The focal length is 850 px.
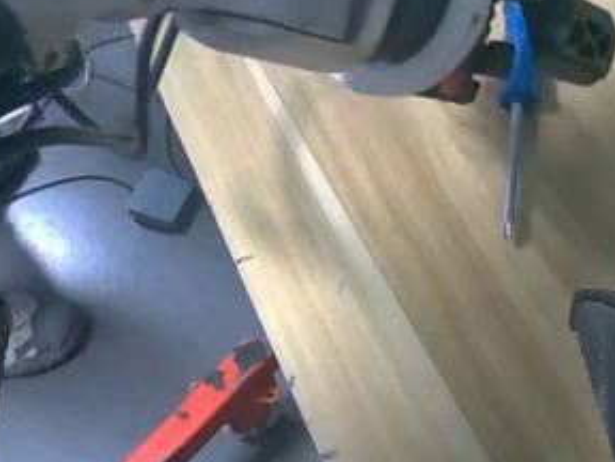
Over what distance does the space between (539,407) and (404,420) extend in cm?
4.3

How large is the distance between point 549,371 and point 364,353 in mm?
63

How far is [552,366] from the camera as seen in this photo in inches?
11.28

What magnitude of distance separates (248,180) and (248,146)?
0.067ft

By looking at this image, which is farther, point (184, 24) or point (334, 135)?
point (334, 135)

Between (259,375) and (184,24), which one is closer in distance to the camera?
(184,24)

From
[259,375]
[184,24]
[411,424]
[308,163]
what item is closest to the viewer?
[184,24]

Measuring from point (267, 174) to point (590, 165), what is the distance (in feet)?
0.423

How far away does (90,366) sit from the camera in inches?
37.62

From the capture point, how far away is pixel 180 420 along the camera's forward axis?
32.42 inches

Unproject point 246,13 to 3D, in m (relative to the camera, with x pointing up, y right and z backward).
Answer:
(0.055, -0.015, -0.209)

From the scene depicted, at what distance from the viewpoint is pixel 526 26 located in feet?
0.958

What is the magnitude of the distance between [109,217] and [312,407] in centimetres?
79.5

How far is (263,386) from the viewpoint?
0.838 metres

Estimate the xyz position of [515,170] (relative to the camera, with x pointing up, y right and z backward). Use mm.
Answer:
(24, 79, -331)

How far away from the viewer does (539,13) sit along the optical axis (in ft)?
0.947

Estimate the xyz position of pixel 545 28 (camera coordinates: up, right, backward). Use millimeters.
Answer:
(68, 80, -291)

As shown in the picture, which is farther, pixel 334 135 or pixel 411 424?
pixel 334 135

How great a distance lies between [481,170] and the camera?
1.114 feet

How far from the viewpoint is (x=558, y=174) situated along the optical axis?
13.01 inches

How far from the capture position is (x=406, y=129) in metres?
0.361

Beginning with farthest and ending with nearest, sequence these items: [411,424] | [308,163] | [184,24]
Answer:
[308,163] → [411,424] → [184,24]
